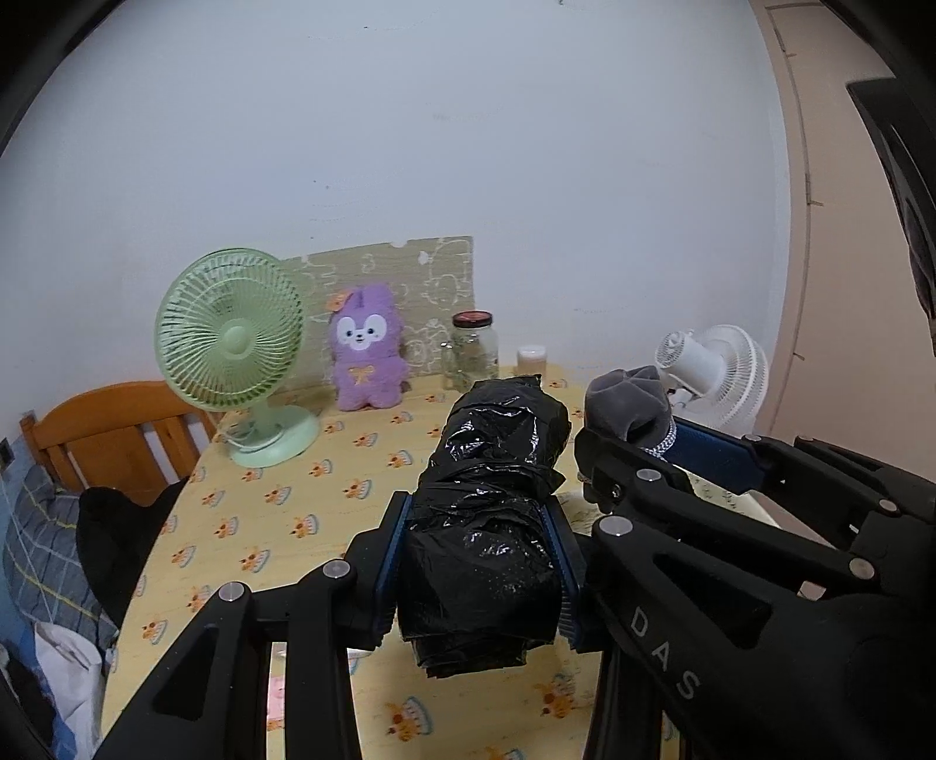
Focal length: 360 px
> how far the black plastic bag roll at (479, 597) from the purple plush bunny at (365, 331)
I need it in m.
Somewhere around 0.578 m.
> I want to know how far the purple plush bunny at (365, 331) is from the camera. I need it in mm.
Roughly 593 mm from the viewpoint.
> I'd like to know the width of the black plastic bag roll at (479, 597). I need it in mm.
39 mm
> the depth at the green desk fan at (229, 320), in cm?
That's 35.3 cm.
